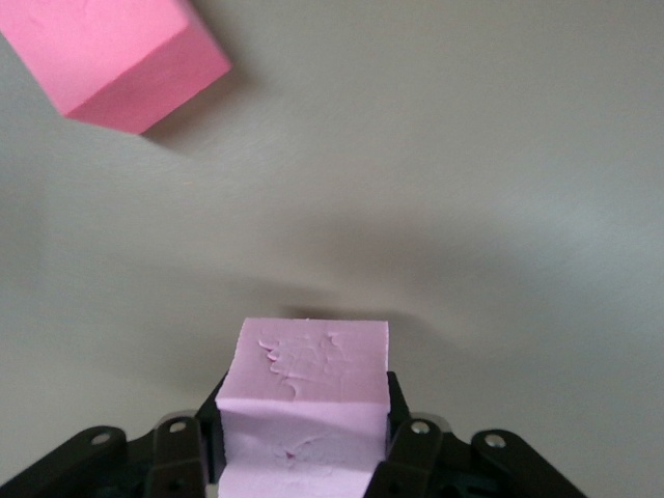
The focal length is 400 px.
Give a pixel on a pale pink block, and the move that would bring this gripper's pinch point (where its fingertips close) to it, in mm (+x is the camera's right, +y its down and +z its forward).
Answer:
(307,388), offset (1, -18, -34)

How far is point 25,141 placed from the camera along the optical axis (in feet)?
0.687

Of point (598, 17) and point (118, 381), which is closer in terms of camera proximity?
point (598, 17)

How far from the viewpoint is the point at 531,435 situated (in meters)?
0.232

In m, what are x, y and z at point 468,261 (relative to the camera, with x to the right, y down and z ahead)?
(0.072, 0.005, 0.217)

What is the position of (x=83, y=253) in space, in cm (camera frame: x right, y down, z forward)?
(-13.8, 0.0, 21.9)

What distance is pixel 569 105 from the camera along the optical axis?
0.667 ft

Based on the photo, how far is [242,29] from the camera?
0.653 feet

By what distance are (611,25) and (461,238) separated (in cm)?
12.6

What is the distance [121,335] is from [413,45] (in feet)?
0.725

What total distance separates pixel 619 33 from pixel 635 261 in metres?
0.117

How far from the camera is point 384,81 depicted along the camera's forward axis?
0.202 meters

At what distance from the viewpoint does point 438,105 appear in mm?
204

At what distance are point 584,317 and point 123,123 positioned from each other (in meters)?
0.258

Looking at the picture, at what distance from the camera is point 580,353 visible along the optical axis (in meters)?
0.225

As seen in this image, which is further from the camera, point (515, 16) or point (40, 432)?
point (40, 432)

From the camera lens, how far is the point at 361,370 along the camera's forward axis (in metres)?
0.138

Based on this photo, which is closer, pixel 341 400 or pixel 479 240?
pixel 341 400
